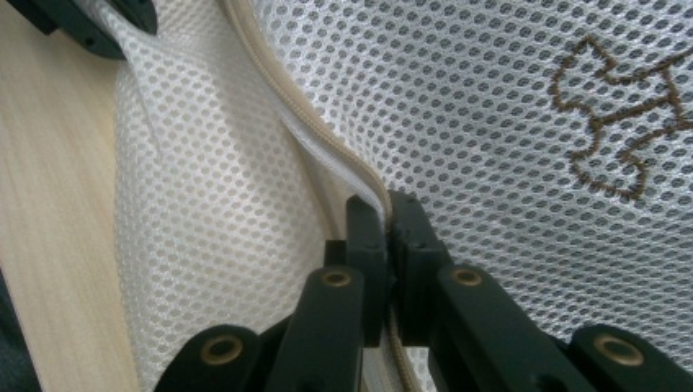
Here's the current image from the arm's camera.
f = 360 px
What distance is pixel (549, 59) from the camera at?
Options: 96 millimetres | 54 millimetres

96 millimetres

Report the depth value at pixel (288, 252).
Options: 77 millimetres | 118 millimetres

118 millimetres

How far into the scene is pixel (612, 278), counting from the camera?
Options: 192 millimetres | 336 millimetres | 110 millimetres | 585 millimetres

110 millimetres

